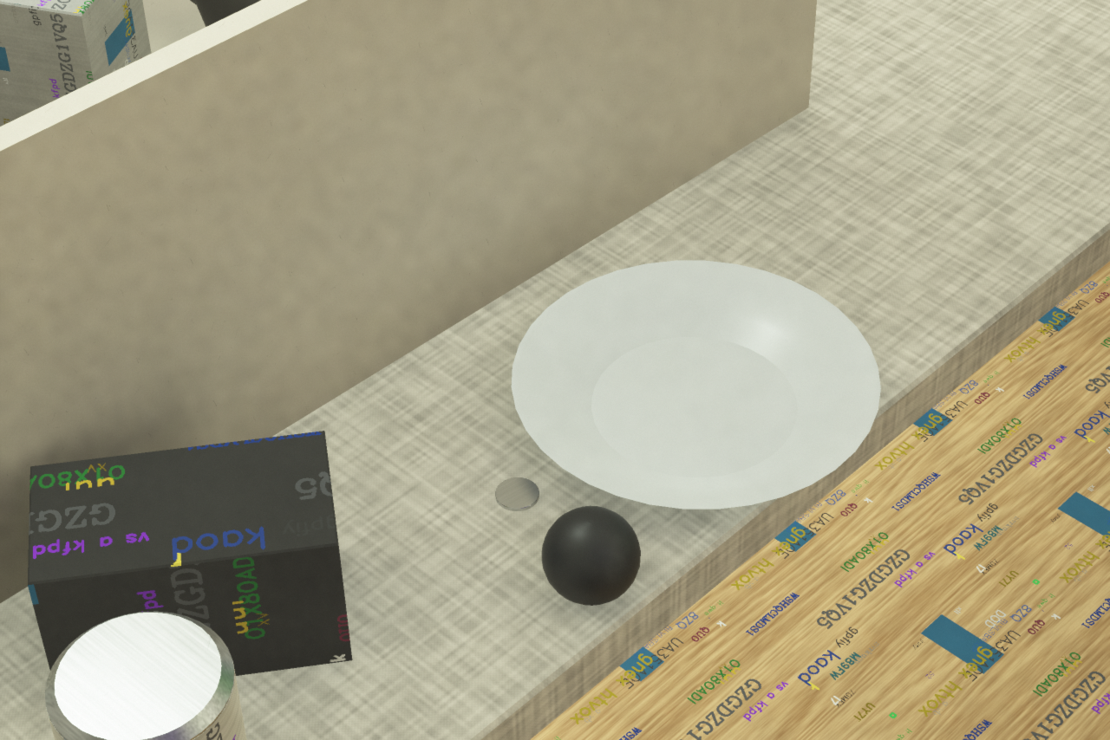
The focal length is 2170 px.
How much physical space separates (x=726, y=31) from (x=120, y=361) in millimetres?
377

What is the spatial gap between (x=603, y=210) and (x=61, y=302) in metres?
0.333

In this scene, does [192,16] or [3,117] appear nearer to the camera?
[3,117]

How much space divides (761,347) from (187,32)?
0.427 m

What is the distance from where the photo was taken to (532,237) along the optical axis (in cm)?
109.2

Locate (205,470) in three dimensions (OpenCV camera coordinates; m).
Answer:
(-0.146, 0.042, 0.905)

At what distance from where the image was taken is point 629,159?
44.00 inches

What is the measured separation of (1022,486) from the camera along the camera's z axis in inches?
84.66

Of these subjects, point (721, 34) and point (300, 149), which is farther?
point (721, 34)

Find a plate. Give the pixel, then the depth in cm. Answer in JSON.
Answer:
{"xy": [695, 385], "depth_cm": 104.1}

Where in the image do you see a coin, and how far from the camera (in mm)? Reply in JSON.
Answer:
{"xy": [517, 494], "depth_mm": 991}

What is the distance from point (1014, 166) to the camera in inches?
46.12

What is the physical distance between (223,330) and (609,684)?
1.071m

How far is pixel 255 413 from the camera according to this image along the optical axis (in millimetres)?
1007

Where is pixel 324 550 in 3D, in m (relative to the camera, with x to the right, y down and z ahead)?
(-0.093, 0.073, 0.874)

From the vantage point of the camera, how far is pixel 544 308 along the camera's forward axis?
1.090 metres

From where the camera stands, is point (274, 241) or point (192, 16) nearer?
point (274, 241)

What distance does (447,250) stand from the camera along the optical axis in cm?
104.8

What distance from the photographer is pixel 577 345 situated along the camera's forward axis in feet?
3.449
